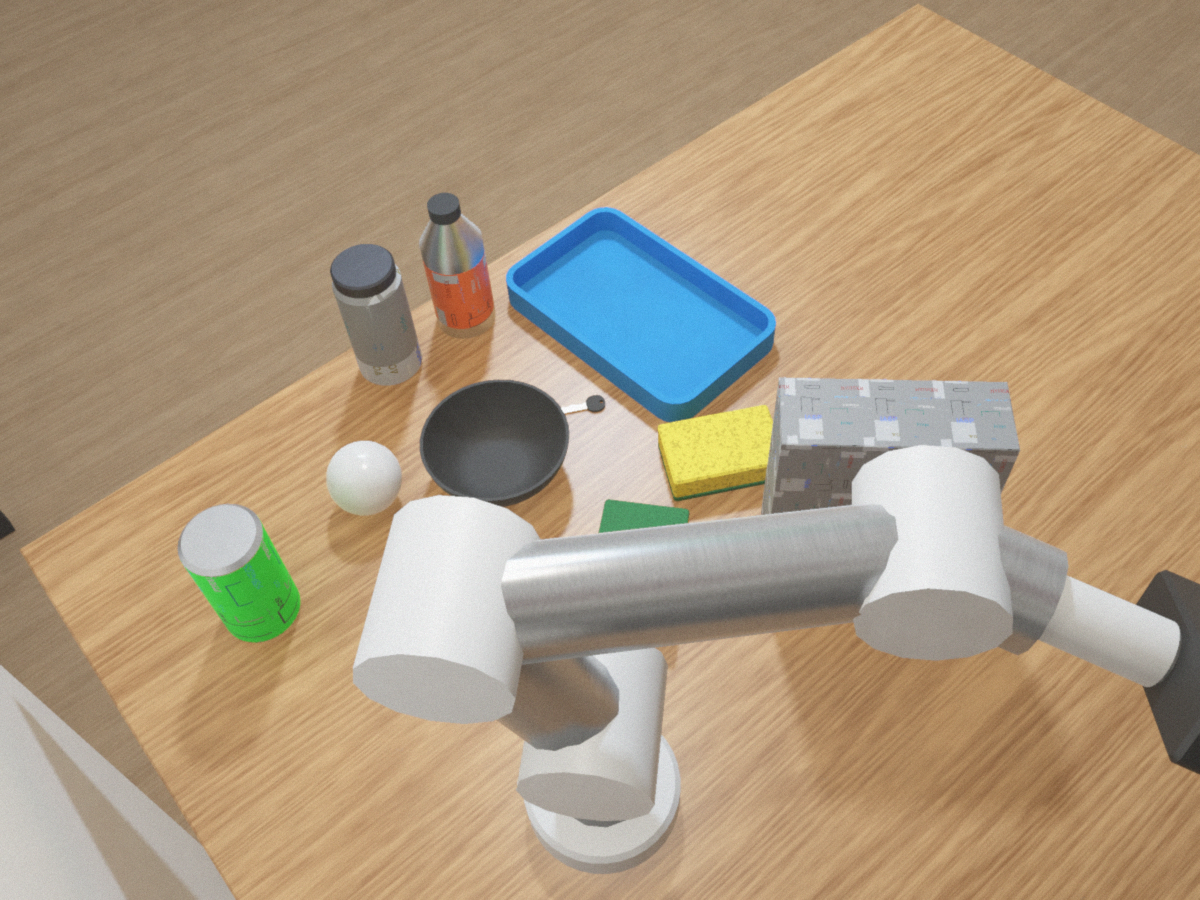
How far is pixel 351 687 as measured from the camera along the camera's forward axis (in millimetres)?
926

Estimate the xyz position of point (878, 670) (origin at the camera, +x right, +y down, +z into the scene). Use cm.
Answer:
(22.6, 17.9, 91.4)

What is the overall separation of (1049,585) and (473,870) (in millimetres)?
465

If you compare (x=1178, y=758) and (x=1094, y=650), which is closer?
(x=1178, y=758)

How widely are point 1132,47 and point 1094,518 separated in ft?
7.75

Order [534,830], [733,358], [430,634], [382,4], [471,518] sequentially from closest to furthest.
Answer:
[430,634] → [471,518] → [534,830] → [733,358] → [382,4]

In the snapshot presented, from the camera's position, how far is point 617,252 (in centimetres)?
120.2

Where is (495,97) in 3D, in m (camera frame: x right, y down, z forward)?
(-0.267, -0.899, 2.868)

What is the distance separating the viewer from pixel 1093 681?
90.0 cm

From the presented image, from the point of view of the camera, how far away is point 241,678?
93.5 cm

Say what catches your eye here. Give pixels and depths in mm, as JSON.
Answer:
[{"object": "bowl", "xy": [495, 441], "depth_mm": 1061}, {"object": "sponge", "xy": [716, 452], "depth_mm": 1009}]

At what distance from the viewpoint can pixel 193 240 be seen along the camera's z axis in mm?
2608

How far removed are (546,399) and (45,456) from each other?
5.329 ft

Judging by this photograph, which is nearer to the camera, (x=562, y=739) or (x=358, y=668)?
(x=358, y=668)

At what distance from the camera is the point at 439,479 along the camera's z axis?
3.302 feet

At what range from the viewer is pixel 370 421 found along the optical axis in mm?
1087

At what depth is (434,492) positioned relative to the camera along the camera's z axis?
1035 mm

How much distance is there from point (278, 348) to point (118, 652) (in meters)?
1.52
